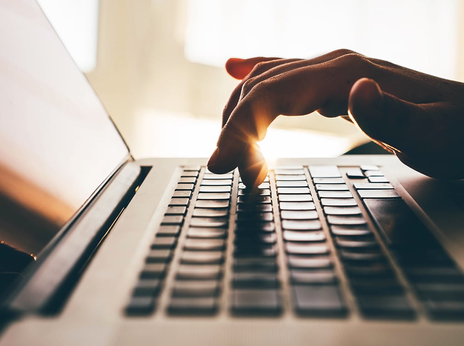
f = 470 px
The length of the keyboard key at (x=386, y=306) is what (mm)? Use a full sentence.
The longest measurement of the keyboard key at (x=386, y=306) is around 16 millimeters.
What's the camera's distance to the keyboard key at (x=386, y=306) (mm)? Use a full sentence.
The scene depth at the keyboard key at (x=386, y=306) is 135 millimeters.
